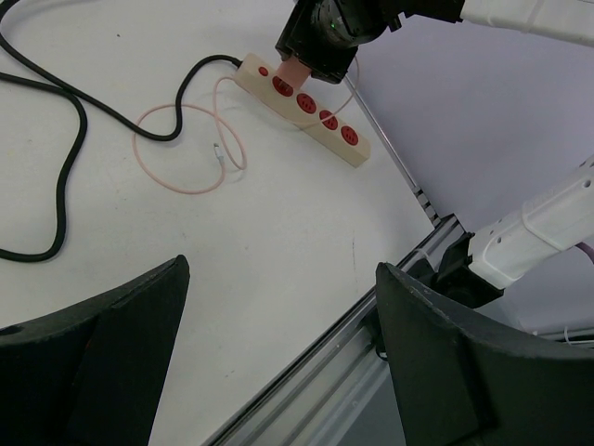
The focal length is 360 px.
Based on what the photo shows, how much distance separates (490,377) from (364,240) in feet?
1.652

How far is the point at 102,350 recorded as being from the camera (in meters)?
0.084

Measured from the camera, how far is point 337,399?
418 millimetres

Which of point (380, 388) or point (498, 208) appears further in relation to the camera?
point (498, 208)

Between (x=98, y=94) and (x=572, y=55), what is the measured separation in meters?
0.664

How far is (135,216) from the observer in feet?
1.199

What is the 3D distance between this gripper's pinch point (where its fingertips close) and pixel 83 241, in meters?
0.259

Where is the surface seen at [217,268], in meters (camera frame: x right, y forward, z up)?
(-0.085, 0.396, -0.048)

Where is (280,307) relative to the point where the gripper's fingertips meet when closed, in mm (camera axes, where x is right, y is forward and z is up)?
(-11, 276, -78)

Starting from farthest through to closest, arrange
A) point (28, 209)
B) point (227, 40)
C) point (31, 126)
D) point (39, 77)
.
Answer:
point (227, 40)
point (39, 77)
point (31, 126)
point (28, 209)

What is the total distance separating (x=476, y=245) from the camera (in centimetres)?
44.1

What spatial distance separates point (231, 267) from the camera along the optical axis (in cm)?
40.7

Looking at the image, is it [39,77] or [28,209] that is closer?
[28,209]

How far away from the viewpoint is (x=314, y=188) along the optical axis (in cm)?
54.1

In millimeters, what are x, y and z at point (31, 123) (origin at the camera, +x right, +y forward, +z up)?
(-251, 341, 97)

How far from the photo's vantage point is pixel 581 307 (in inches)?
26.33

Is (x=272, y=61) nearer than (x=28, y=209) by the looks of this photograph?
No

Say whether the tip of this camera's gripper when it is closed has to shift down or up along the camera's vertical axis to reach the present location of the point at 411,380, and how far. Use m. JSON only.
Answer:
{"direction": "down", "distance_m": 0.027}

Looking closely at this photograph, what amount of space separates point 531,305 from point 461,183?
0.931 feet

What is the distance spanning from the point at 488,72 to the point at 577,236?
38.4 cm

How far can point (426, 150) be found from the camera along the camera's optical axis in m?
0.743

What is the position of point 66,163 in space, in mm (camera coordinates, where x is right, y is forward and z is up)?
(-217, 341, 58)

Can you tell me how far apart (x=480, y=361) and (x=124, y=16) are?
55.0 cm

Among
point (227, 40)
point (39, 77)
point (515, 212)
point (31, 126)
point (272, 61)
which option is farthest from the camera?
point (272, 61)

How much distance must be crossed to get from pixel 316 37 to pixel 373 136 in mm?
318

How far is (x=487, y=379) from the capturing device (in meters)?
0.064

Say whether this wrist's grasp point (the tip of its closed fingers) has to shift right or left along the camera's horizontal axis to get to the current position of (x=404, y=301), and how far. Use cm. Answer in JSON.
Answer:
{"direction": "right", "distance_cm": 3.9}
